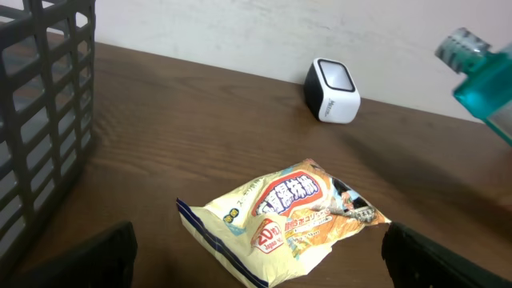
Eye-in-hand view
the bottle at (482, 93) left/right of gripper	right
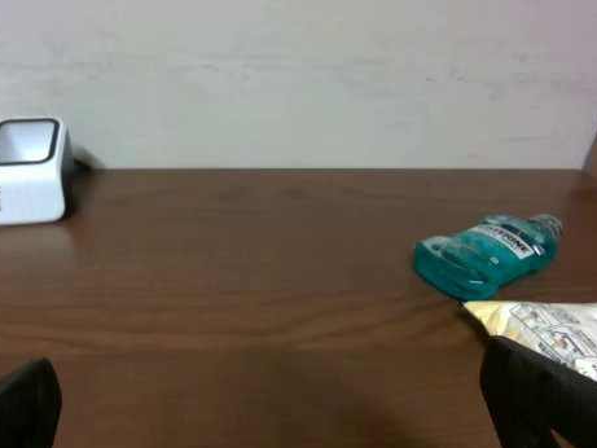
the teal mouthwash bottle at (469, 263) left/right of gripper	right
